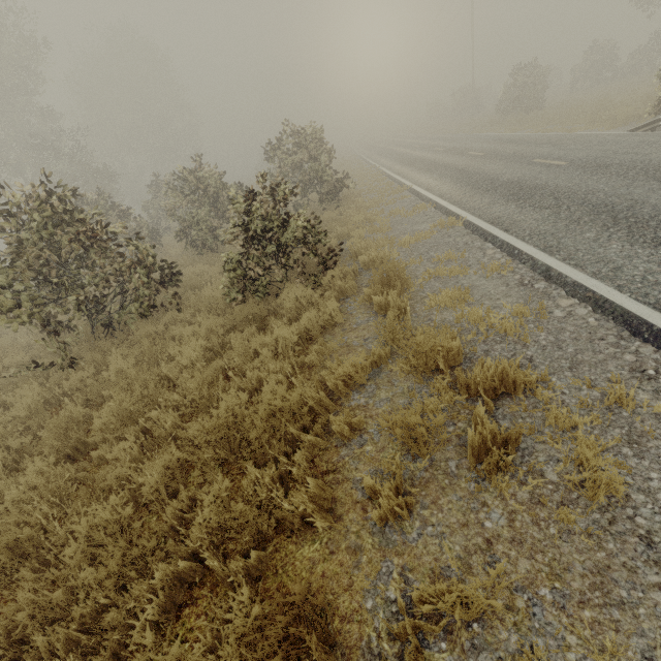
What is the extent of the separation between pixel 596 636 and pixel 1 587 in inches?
192

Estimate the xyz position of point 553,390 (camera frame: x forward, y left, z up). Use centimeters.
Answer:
(345, -232, -63)

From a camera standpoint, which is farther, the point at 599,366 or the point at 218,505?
the point at 599,366

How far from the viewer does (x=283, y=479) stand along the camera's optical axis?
3514 mm

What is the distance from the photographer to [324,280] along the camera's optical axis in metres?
6.93

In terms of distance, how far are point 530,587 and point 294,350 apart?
4.31 meters

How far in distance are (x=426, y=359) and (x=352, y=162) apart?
30505mm

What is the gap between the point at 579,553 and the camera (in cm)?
226

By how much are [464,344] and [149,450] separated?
4.54 m

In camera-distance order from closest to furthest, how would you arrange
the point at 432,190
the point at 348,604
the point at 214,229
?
the point at 348,604 → the point at 432,190 → the point at 214,229

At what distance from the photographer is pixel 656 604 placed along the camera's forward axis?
6.45ft

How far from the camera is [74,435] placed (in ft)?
15.8

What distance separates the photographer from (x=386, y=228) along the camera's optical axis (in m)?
9.65

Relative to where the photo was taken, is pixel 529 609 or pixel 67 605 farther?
pixel 67 605

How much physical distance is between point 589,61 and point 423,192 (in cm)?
2978

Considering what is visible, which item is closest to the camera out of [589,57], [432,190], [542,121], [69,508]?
[69,508]

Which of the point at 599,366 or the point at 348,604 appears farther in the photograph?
the point at 599,366

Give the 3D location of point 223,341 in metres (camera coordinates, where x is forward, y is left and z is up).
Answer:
(6.43, 2.08, -0.21)

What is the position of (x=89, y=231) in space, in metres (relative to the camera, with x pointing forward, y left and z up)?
(6.49, 4.73, 1.94)

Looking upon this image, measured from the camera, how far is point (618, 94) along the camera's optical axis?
19859 millimetres

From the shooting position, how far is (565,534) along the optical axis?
7.79 ft

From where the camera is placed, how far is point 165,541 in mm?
3375
